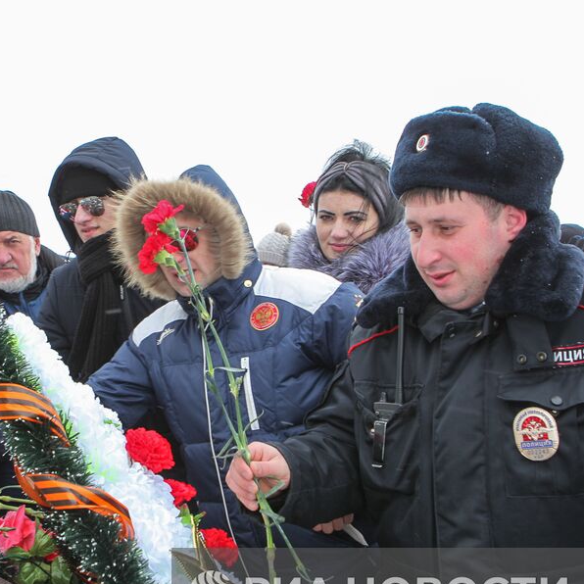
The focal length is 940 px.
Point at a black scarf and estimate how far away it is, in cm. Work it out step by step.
Position in the image: (98, 309)
Edge pixels: (92, 374), (105, 234)
Size in pixels = √((105 - 92)² + (374 - 234)²) = 141 px
Physical size ≈ 34.2 cm
Depth = focal length · physical size / size in pixels = 940 · 34.2 / 141 = 228.0 cm
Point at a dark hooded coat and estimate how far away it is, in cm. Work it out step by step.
Position in the image: (91, 268)
Edge pixels: (85, 378), (102, 137)
Size in pixels = √((102 - 85)² + (378 - 137)²) = 242 px
Physical size ≈ 60.1 cm
Depth = focal length · physical size / size in pixels = 940 · 60.1 / 242 = 233.4 cm
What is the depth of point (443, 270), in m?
1.428
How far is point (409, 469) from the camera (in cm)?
144.9
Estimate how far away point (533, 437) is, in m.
1.359
